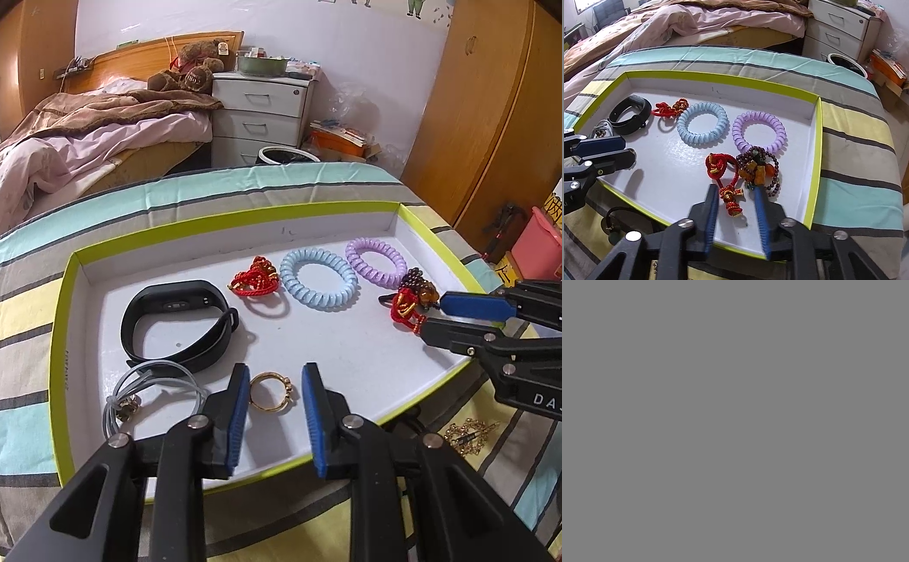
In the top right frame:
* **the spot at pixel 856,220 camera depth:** 11.2 cm
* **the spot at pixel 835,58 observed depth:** 79.1 cm
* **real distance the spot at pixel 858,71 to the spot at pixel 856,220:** 97.1 cm
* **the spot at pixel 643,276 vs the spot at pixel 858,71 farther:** The spot at pixel 858,71
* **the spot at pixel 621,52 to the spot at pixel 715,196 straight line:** 64.6 cm
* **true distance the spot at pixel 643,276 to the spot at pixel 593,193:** 14.8 cm
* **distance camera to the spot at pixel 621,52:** 46.7 cm
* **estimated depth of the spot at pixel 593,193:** 13.7 cm
